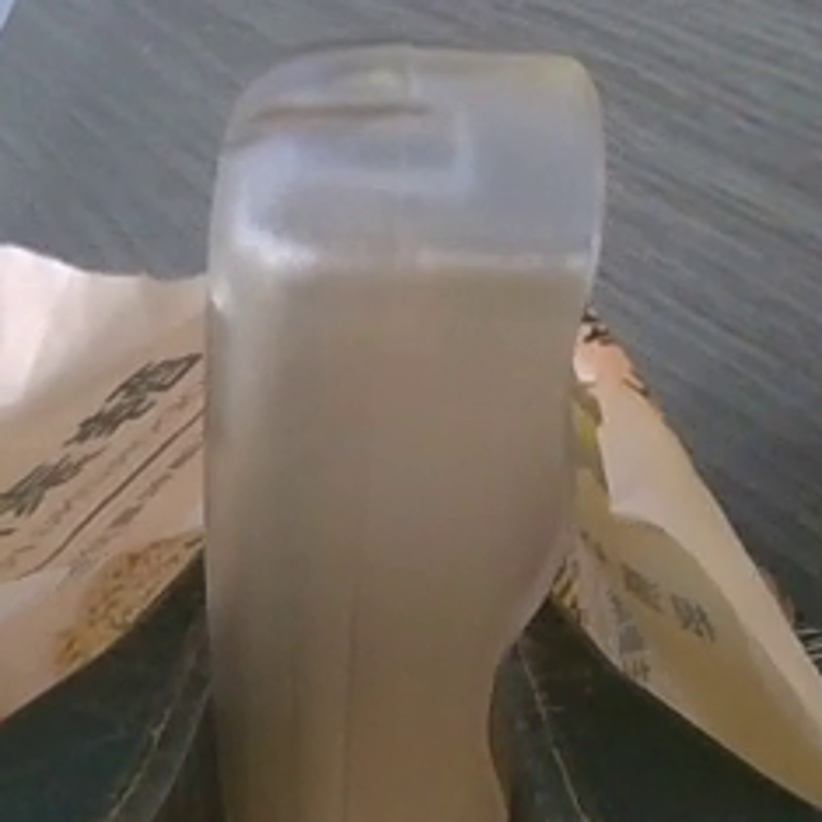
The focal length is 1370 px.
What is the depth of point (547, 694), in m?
0.101
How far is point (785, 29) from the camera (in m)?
0.276
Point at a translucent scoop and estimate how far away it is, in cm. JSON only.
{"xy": [404, 194], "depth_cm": 9.7}
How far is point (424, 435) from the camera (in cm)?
10.0
